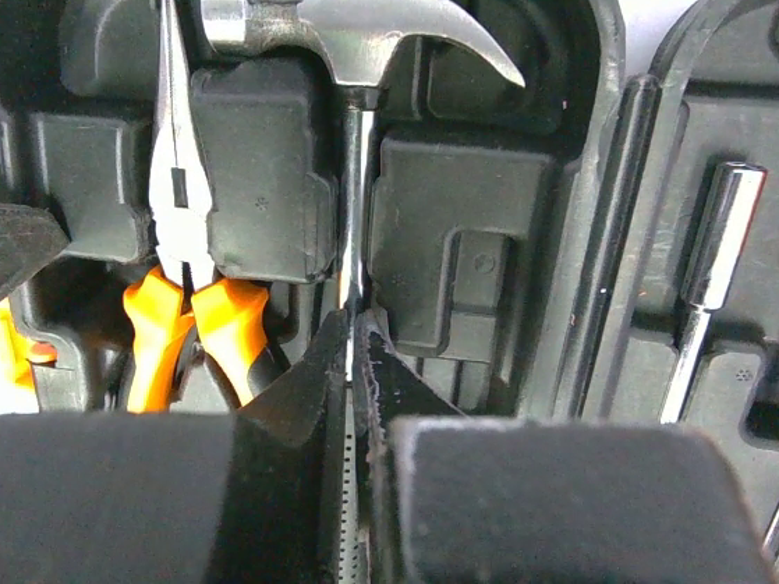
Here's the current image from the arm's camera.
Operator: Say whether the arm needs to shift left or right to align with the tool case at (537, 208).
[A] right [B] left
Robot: A
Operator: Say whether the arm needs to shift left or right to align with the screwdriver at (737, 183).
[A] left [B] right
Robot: B
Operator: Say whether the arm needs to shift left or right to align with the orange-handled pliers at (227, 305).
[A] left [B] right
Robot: A
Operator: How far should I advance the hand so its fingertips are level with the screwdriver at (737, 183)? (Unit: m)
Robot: 0.007 metres.
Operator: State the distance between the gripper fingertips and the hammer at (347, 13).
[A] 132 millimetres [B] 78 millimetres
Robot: B
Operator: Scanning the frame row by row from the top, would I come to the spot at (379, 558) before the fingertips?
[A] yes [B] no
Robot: B
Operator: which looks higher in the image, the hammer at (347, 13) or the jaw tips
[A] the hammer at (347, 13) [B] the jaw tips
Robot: A
